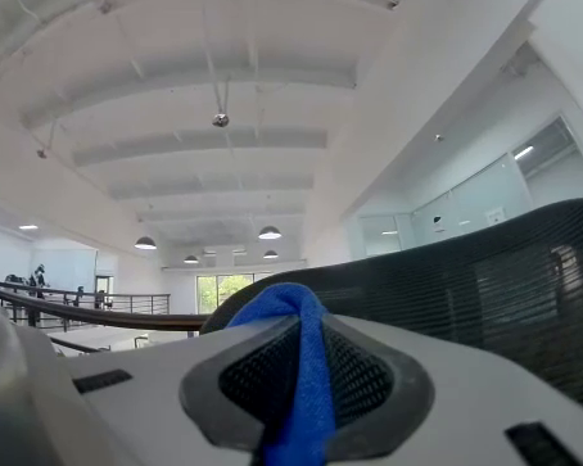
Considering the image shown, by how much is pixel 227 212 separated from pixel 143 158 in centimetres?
259.1

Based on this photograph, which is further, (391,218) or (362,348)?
(391,218)

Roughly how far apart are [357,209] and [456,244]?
3076 millimetres

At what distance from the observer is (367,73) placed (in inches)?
72.30

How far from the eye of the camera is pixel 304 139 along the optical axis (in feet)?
11.250

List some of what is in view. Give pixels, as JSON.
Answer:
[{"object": "cloth", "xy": [301, 396]}]

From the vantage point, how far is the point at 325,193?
397.1cm

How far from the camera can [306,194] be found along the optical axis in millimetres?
5047

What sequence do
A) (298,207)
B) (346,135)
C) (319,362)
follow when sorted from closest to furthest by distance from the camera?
(319,362), (346,135), (298,207)

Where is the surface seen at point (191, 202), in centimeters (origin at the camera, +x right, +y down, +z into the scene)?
(-262.1, -78.4, 482.7)

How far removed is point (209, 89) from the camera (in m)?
2.268

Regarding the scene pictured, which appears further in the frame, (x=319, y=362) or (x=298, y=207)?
(x=298, y=207)

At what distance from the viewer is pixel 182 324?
2.748 feet

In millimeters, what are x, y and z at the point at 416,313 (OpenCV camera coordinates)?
(82, 55, 110)

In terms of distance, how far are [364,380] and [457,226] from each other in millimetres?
3932

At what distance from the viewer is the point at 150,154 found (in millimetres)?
3122

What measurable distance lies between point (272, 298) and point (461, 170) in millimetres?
3751

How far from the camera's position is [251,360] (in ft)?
0.226
